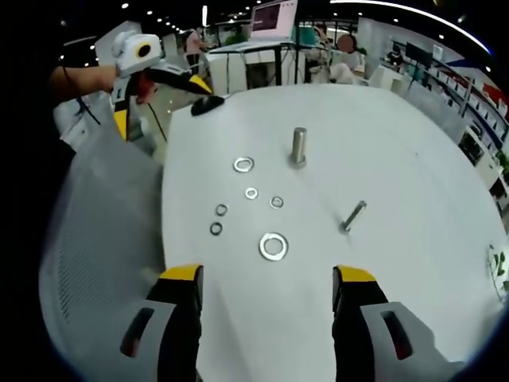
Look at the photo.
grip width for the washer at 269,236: 3.4 centimeters
